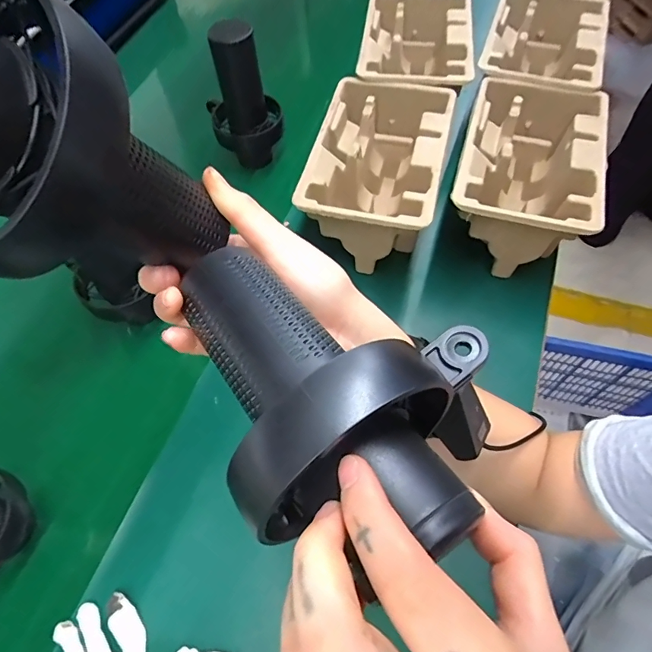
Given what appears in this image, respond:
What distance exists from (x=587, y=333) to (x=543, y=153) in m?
0.930

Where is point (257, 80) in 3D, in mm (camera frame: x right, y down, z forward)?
(-86, -307, 559)

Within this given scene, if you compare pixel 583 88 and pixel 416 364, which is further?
pixel 583 88

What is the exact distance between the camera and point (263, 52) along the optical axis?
5.036 ft

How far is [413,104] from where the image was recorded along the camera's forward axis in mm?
547

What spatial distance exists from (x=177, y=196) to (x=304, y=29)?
60.87 inches

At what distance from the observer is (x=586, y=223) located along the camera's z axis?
0.416 m

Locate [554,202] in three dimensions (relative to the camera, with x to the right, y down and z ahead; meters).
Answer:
(0.256, -0.137, 0.492)

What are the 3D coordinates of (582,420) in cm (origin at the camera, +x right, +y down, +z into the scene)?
(66.5, 24.7, 110.6)

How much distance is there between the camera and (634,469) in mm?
260

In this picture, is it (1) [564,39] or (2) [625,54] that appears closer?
(1) [564,39]

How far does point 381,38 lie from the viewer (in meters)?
0.657

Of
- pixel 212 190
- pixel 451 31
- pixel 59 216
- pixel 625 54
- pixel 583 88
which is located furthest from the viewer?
pixel 625 54

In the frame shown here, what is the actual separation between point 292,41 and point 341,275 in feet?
4.978

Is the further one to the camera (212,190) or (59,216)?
(212,190)

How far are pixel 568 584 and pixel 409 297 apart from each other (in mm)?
341

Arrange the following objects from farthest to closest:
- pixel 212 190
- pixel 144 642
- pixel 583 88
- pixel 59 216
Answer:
pixel 583 88, pixel 144 642, pixel 212 190, pixel 59 216

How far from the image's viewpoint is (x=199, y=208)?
0.757ft

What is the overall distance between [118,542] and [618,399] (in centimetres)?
109.5

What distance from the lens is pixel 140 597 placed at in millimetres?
361

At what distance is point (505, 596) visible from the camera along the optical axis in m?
0.150

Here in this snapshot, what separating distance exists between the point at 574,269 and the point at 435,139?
4.519ft

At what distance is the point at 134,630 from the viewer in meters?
0.349
